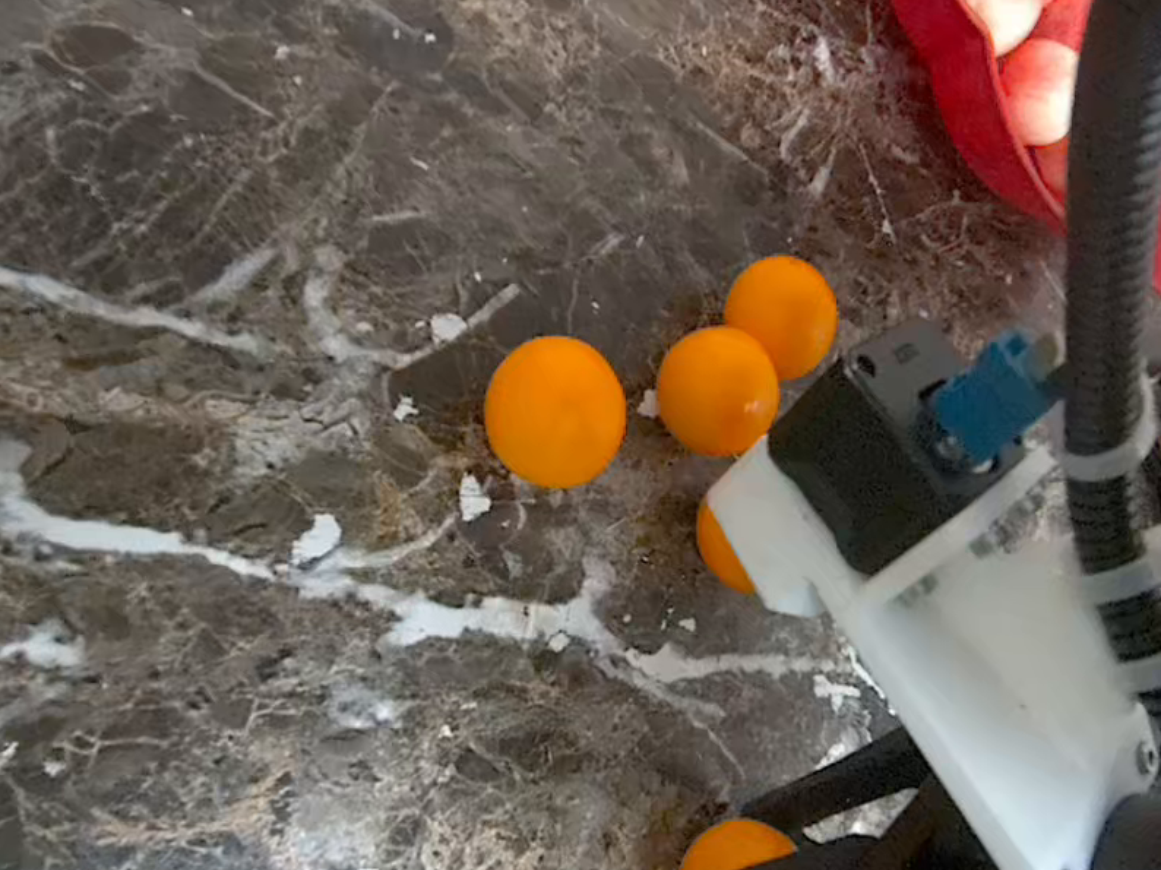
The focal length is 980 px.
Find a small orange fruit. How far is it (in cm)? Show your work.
Location: (553, 413)
Edge pixels: (503, 360), (608, 464)
Size in the image = sqrt((608 - 503)^2 + (464 - 360)^2) = 148 px
Actual size: about 3.3 cm
Depth = focal length * actual size / size in the image = 980 * 3.3 / 148 = 21.9 cm
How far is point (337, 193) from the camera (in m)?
0.227
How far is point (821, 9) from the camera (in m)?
0.343
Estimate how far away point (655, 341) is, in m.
0.277
